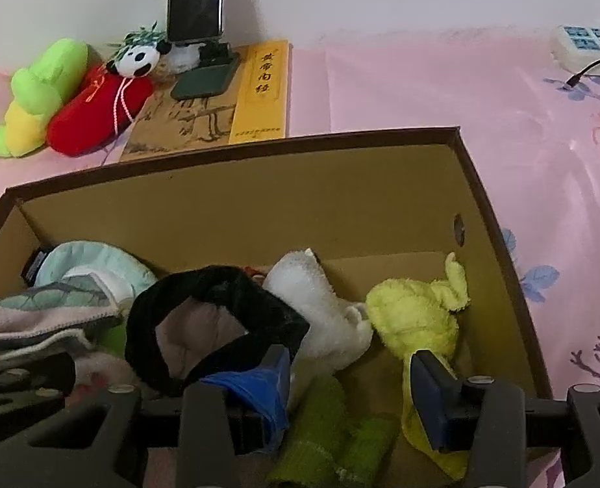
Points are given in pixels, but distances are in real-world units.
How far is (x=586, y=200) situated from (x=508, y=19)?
34.3 cm

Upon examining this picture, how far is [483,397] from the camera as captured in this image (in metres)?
0.097

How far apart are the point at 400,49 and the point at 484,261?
409 millimetres

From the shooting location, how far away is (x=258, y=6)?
0.577 meters

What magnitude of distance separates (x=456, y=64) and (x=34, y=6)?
58.0 cm

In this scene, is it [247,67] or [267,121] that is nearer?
[267,121]

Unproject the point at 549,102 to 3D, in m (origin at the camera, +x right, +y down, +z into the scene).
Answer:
(0.263, -0.152, 0.453)

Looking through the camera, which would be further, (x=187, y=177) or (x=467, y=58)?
(x=467, y=58)

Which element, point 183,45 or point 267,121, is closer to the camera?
point 267,121

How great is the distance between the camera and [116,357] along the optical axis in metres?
0.235

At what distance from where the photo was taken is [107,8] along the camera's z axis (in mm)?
565

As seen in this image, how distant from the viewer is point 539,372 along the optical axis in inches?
6.58

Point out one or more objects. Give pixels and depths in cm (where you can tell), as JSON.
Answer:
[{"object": "white plush", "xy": [312, 297], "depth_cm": 26.2}, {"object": "yellow-green cloth", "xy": [413, 318], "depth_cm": 26.6}, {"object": "black band", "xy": [214, 318]}, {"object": "brown cardboard box", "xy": [237, 199], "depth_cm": 31.4}]

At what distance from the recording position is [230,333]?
244mm

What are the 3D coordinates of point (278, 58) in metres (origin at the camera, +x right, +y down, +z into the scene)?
(-0.031, -0.228, 0.570)

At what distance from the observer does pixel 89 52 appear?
0.610 meters

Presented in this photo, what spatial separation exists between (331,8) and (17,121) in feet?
1.374

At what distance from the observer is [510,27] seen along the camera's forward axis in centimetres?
57.0
